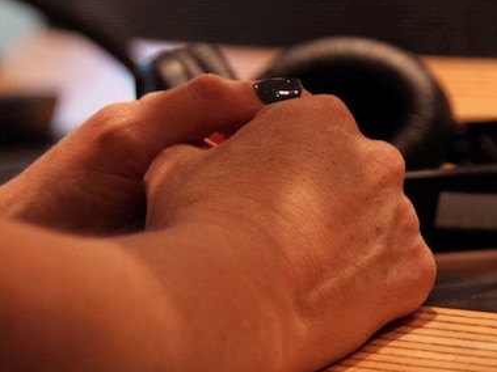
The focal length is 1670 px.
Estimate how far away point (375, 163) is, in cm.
56.6
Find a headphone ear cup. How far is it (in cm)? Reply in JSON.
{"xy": [378, 92], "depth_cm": 68.5}
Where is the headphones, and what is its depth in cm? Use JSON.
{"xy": [429, 143], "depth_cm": 66.0}
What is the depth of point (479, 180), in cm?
63.9
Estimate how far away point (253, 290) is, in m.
0.51
